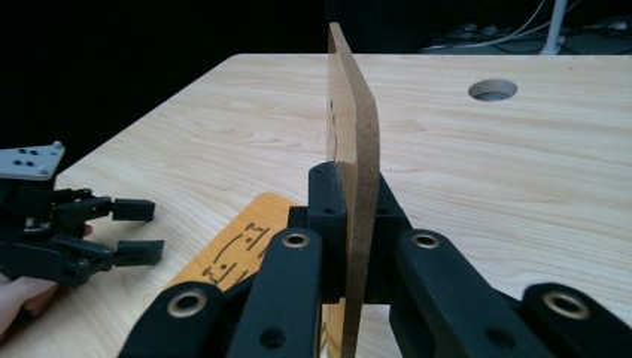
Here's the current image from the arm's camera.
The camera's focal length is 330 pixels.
whats closer to the camera point [100, 111] or point [230, 46] Answer: point [100, 111]
Identify the one closer to the camera: point [592, 30] or point [608, 67]. Answer: point [608, 67]
Range to point [276, 41]? Answer: ~140.2 centimeters
Quick one: depth of point [280, 303]? Answer: ~5.5 centimeters
depth of point [318, 270] Answer: ~6.4 centimeters
